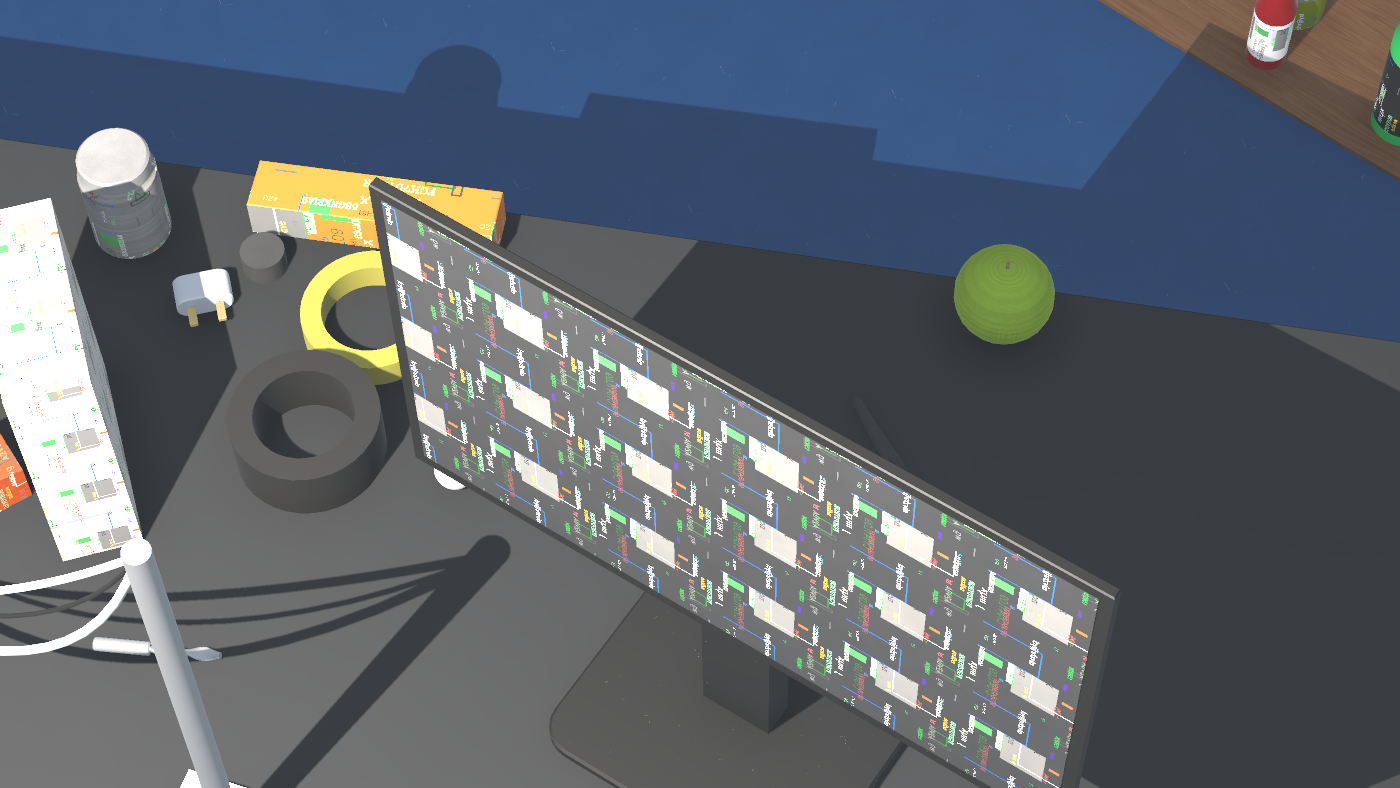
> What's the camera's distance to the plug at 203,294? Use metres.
2.36
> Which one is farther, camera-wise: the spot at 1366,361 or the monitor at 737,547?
spot at 1366,361
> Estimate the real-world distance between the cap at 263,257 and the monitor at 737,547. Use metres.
0.60
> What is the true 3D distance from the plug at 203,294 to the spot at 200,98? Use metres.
1.10
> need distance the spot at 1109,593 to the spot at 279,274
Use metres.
0.89
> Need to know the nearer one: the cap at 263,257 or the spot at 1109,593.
spot at 1109,593
